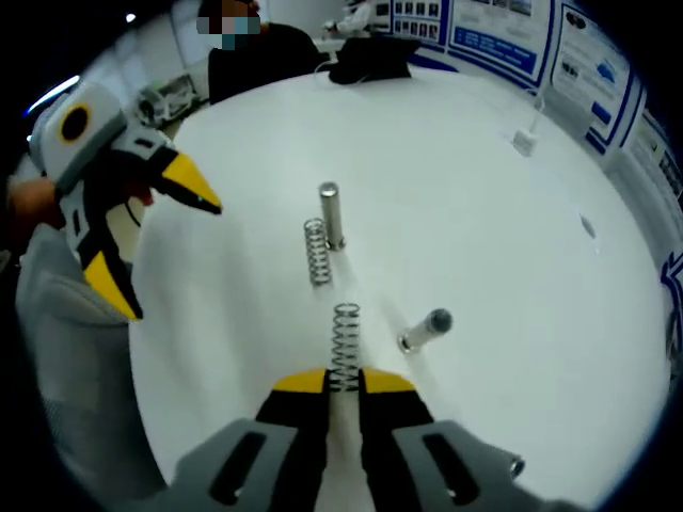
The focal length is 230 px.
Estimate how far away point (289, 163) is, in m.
0.231
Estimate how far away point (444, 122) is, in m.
0.283
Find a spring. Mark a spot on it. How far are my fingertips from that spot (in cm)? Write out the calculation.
Where the fingertips would meet: pixel (351, 365), depth ≈ 12.5 cm
Spring: pixel (345, 368), depth ≈ 13.0 cm
Ahead = object depth − fingertip depth = 13.0 − 12.5 = 0.5 cm
Right of the fingertips ≈ -0.4 cm
Down from the fingertips ≈ 0.4 cm
Total distance = √(ahead² + right² + down²) = √(0.5² + (-0.4)² + 0.4²) = 0.8 cm
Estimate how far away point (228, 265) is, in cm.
17.0
